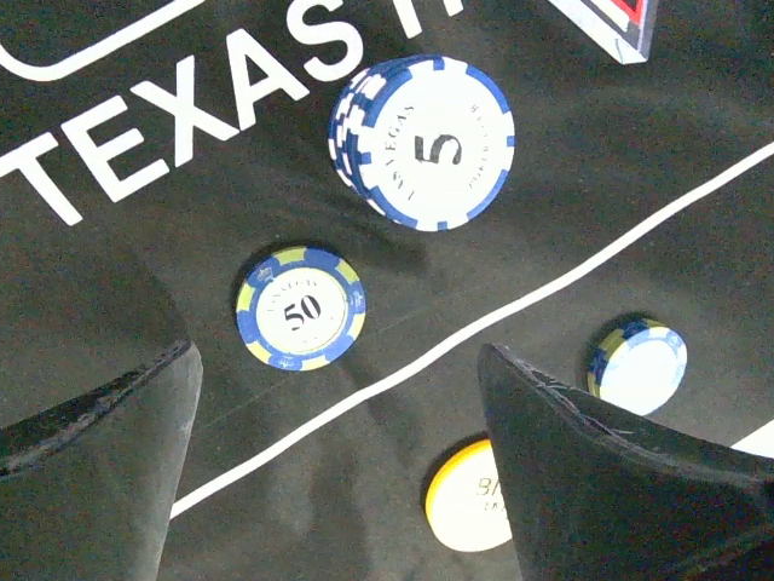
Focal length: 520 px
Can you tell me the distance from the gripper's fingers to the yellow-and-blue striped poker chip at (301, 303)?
0.019 m

